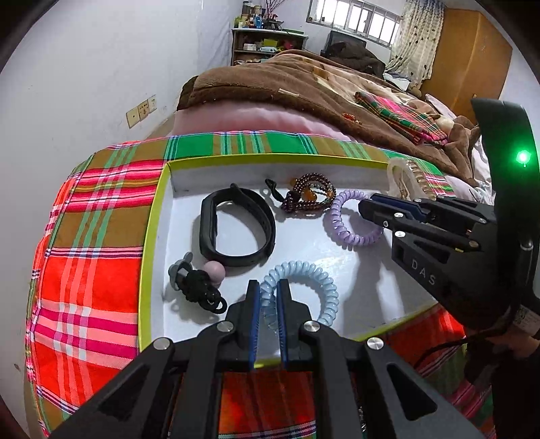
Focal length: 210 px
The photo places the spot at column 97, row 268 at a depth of 5in.
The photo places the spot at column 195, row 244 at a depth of 6in.
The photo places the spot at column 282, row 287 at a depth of 4in.
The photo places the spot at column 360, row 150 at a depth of 10in.
